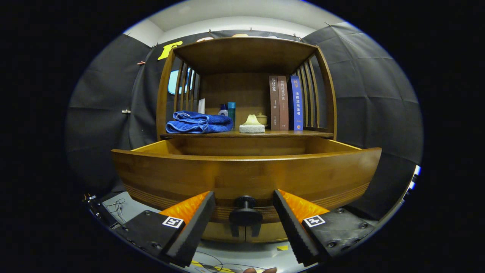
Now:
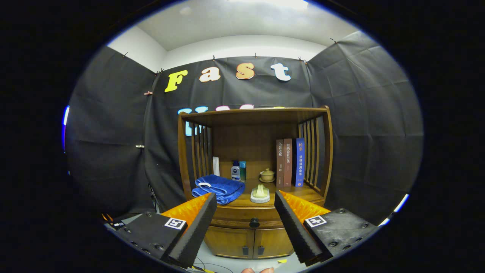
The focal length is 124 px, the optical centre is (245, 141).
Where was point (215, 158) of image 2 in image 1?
[201, 101]
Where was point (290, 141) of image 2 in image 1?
[284, 78]
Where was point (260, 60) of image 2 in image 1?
[255, 32]
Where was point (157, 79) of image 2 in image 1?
[151, 51]
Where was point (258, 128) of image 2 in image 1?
[250, 76]
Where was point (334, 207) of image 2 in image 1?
hidden
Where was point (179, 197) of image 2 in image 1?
hidden
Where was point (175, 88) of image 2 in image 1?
[168, 56]
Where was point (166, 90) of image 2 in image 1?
[159, 58]
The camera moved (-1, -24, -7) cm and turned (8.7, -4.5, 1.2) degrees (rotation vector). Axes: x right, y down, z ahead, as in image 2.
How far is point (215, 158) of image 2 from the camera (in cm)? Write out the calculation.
Same point in image 1: (201, 101)
Lens distortion: too large to triangulate
Estimated depth ≈ 68.0 cm
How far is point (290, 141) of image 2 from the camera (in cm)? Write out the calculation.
Same point in image 1: (284, 78)
Lens distortion: too large to triangulate
Estimated depth ≈ 54.8 cm
